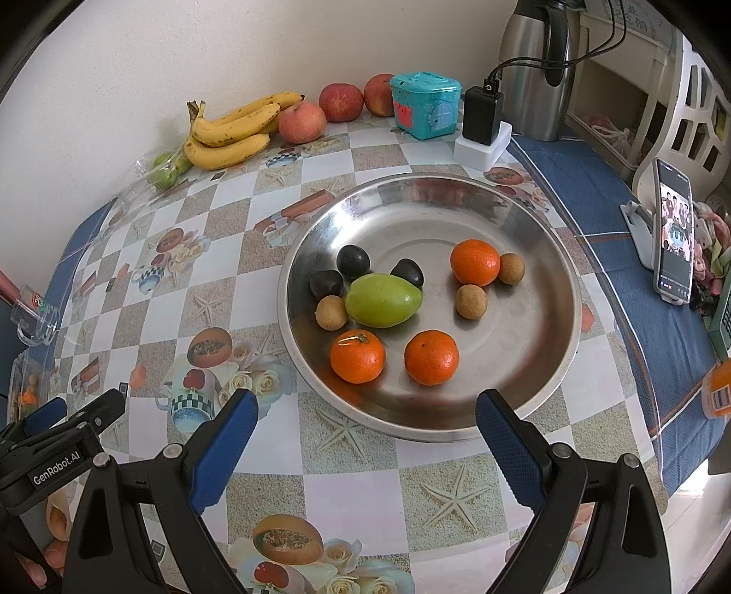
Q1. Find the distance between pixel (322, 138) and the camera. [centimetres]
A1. 38.8

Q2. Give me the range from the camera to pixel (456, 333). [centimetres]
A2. 20.7

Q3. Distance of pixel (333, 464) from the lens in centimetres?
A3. 16.9

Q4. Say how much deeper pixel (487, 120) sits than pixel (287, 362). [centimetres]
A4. 4.3

